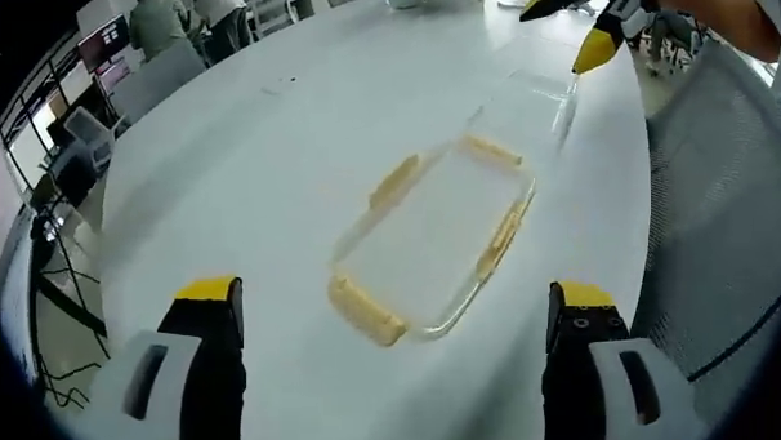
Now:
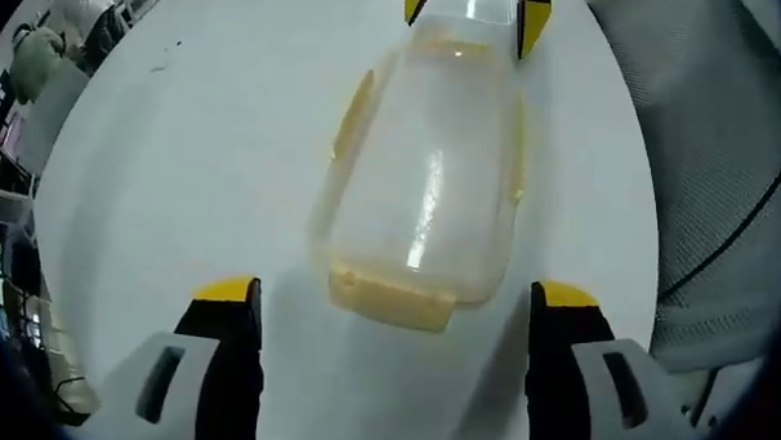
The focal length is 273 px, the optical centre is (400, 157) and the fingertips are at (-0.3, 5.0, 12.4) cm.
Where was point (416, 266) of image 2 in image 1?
[392, 295]
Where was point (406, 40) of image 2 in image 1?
[461, 136]
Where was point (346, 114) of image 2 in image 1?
[386, 178]
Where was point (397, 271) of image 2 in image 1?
[377, 294]
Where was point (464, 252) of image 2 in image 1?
[430, 299]
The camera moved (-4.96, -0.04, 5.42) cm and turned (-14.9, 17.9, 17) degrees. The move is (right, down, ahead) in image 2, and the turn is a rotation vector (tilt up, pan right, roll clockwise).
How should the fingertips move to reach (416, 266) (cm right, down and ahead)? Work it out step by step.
In image 1: (392, 295)
Lens distortion: small
Corrected for the turn = (392, 295) rotated by (14.9, -17.9, -17) degrees = (338, 227)
Shift in x = 338 - 416 = -78 px
Pixels from centre = 338 - 400 = -62 px
Depth = (focal length * move right - pixels from centre * move ahead) / shift = (273 * (-4.96) - (-62) * 5.42) / (-78) = (-1354.08 - (-336.04)) / (-78) = -1018.04 / (-78) = 13.1 cm
Right of the camera ~ 0.8 cm
Down from the camera ~ 5.6 cm
From the fingertips = (right, down, depth) - fingertips = (0.8, 5.6, 13.1) - (-0.3, 5.0, 12.4) = (1.1, 0.6, 0.7) cm
Between the fingers? yes
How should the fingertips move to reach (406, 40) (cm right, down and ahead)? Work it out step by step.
In image 1: (461, 136)
Lens distortion: small
Corrected for the turn = (461, 136) rotated by (14.9, -17.9, -17) degrees = (356, 58)
Shift in x = 356 - 406 = -50 px
Pixels from centre = 356 - 400 = -44 px
Depth = (focal length * move right - pixels from centre * move ahead) / shift = (273 * (-4.96) - (-44) * 5.42) / (-50) = (-1354.08 - (-238.48)) / (-50) = -1115.6 / (-50) = 22.3 cm
Right of the camera ~ 0.5 cm
Down from the camera ~ -10.1 cm
From the fingertips = (right, down, depth) - fingertips = (0.5, -10.1, 22.3) - (-0.3, 5.0, 12.4) = (0.8, -15.1, 9.9) cm
Between the fingers? no
